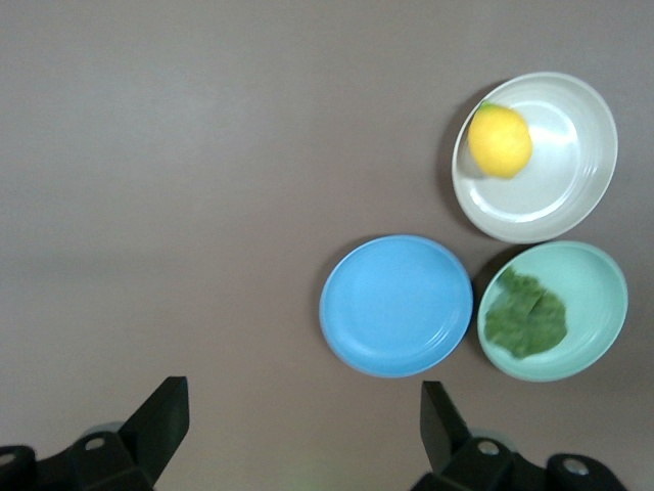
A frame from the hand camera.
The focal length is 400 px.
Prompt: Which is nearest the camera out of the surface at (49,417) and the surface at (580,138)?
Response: The surface at (580,138).

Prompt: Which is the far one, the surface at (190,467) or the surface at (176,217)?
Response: The surface at (190,467).

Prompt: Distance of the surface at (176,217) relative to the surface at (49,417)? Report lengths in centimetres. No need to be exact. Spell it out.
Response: Thirty-seven centimetres.

